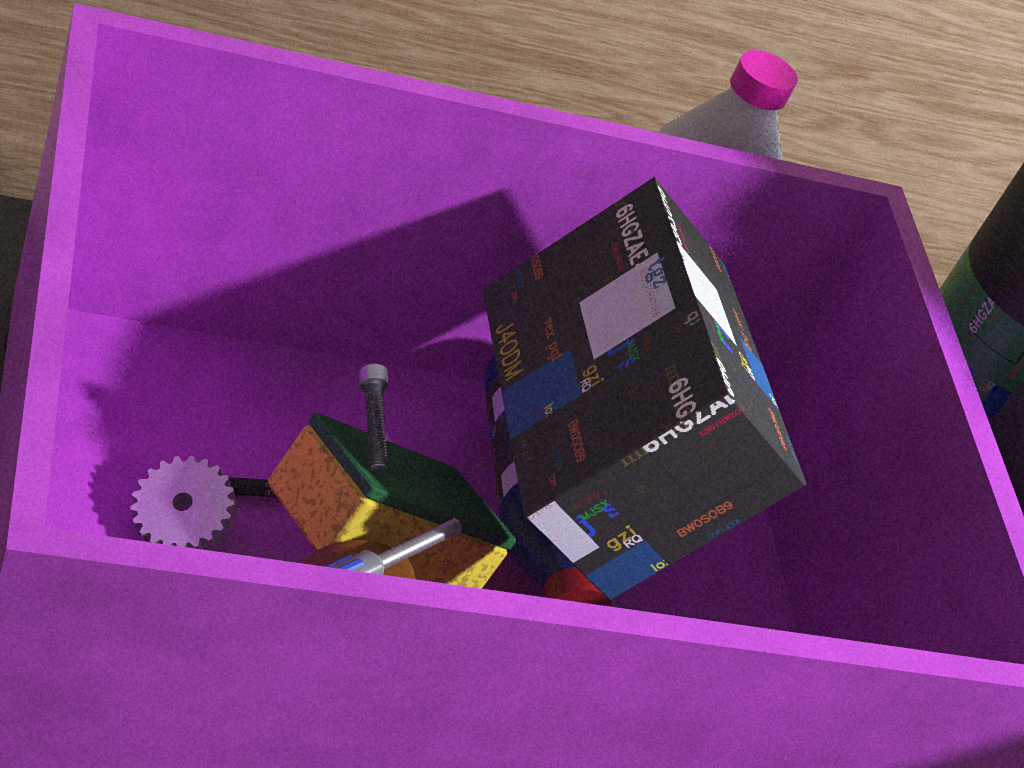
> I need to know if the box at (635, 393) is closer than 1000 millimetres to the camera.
Yes
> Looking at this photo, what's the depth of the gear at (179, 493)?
Approx. 818 millimetres
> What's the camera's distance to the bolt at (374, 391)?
Approx. 796 millimetres
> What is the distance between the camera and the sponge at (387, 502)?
Approx. 774 millimetres
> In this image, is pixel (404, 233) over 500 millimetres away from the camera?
Yes
